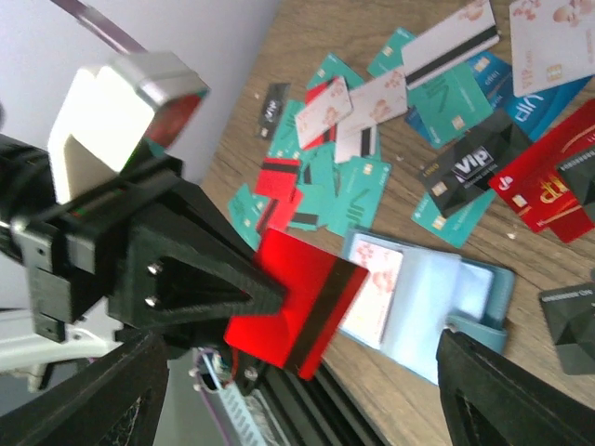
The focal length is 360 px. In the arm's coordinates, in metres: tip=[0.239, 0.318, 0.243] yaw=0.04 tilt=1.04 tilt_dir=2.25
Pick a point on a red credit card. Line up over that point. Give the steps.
Red credit card: at (297, 299)
Going straight down, the gripper lands at: (541, 349)
Error right in the picture ≈ -0.061 m
Error up in the picture ≈ 0.024 m
Picture right, in the arm's axes = (cos(yaw), sin(yaw)) = (cos(0.04), sin(0.04)) = (0.999, 0.040)
Picture up, in the arm's axes = (-sin(yaw), cos(yaw)) = (-0.040, 0.999)
Move = error right * picture right + error up * picture up = -0.061 * (0.999, 0.040) + 0.024 * (-0.040, 0.999) = (-0.062, 0.022) m
New position = tip + move = (0.239, 0.318) + (-0.062, 0.022) = (0.177, 0.340) m
Length of the move = sqrt((-0.062)^2 + 0.022^2) = 0.066 m
Lined up already (within 0.02 m)? 0.066 >= 0.02, so no
